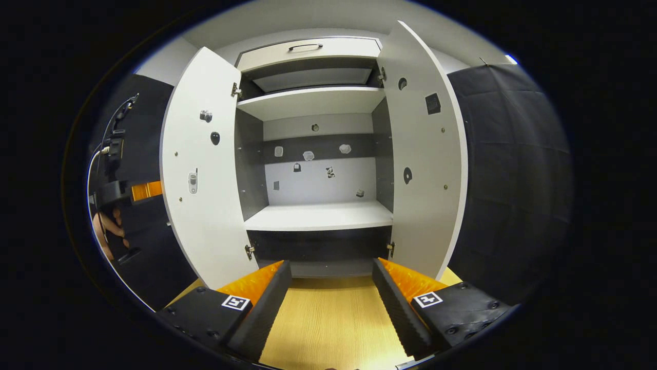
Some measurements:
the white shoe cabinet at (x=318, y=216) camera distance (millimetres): 570
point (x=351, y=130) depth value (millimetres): 685
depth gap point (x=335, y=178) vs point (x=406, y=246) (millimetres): 362
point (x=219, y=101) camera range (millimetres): 311
